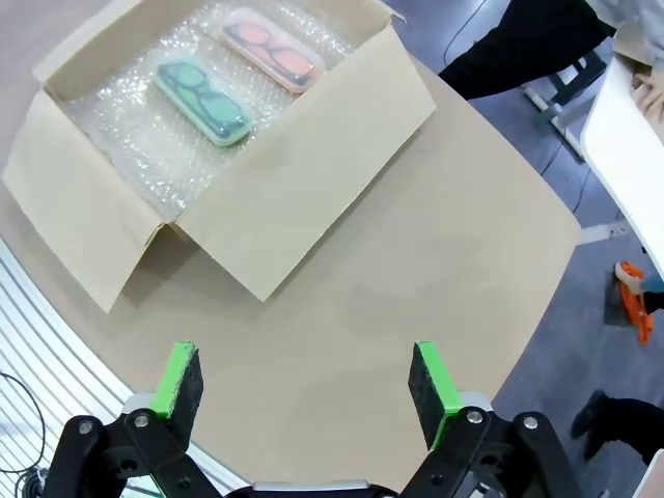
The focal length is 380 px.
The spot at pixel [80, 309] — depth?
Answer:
38.1 cm
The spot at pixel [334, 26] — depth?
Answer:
46.2 cm
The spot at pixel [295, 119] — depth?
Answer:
36.4 cm
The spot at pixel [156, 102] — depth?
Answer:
42.3 cm
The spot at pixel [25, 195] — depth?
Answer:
32.4 cm
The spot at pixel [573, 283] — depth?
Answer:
158.4 cm
